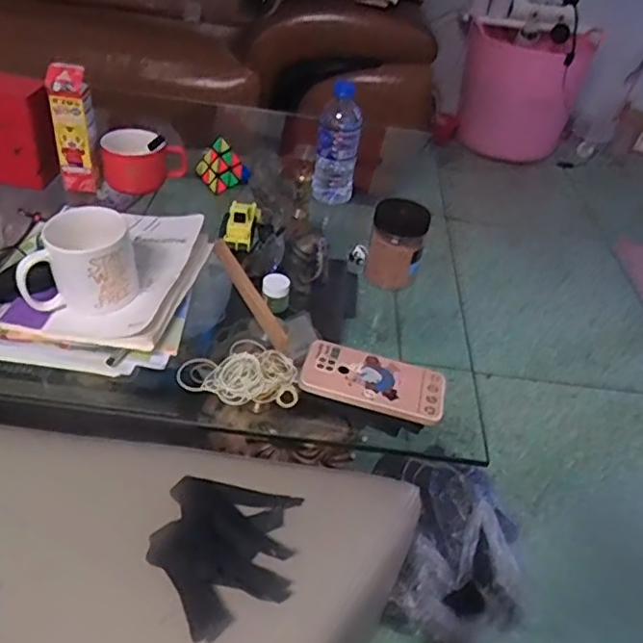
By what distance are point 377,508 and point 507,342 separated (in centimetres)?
96.2

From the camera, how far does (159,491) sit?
1.991ft

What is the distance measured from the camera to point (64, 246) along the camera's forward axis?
672 millimetres

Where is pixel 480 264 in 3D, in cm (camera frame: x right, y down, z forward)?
(42.8, -15.4, 165.3)

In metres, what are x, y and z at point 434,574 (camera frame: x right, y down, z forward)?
(0.150, 0.335, 0.816)

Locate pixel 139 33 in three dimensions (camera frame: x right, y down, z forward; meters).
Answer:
(-0.533, -0.842, 1.799)

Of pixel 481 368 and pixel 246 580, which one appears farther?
pixel 481 368

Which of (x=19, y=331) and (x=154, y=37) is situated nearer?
(x=19, y=331)

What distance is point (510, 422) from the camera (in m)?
1.298

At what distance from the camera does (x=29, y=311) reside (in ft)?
2.264

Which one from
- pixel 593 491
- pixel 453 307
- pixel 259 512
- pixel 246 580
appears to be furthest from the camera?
pixel 453 307

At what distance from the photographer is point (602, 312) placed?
170.3 cm

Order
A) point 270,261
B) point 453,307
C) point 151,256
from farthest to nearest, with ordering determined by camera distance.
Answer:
point 453,307, point 270,261, point 151,256

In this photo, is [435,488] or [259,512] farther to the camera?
[435,488]

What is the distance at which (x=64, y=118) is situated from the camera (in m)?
0.891

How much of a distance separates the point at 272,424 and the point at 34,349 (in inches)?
12.27

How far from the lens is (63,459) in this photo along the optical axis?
617 millimetres

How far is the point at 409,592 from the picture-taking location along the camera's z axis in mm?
840

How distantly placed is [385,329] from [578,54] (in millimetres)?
1733

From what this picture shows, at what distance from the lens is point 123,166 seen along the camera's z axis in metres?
0.946

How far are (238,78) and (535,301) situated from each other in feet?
3.291

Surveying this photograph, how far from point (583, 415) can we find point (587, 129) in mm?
1659

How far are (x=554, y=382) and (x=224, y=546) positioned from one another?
1.057 m
